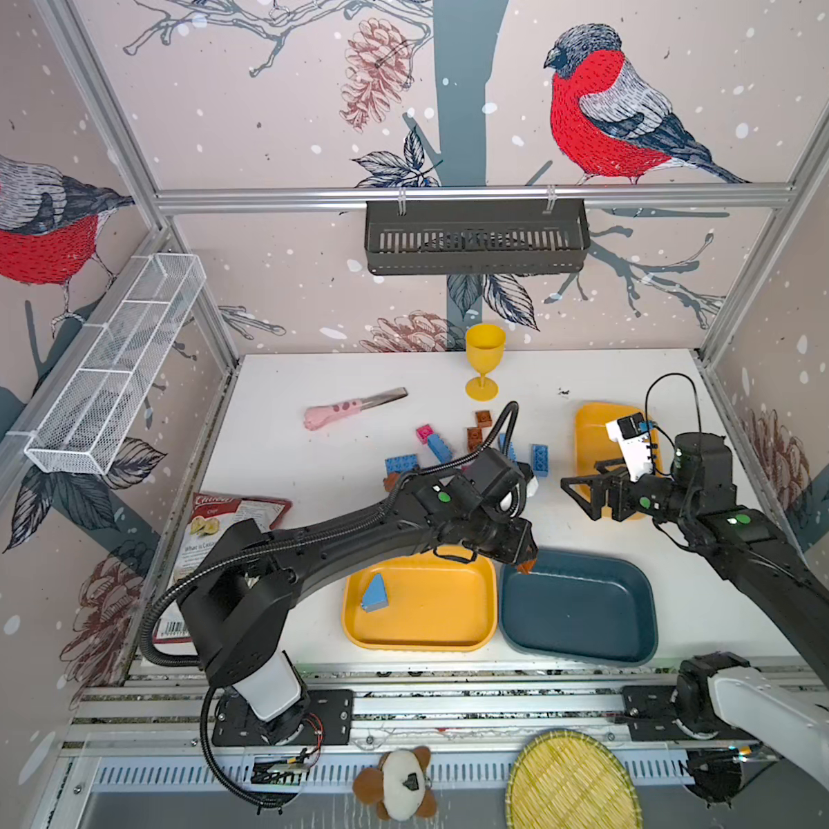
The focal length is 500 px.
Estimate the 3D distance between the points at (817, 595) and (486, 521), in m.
0.363
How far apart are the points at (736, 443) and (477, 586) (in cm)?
68.1
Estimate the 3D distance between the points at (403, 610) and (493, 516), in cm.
29.1
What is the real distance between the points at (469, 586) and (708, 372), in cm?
85.9
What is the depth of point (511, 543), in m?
0.704
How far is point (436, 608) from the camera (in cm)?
84.9
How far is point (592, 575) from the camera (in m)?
0.878
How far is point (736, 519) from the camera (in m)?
0.592
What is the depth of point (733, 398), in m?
1.196
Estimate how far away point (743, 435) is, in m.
1.149
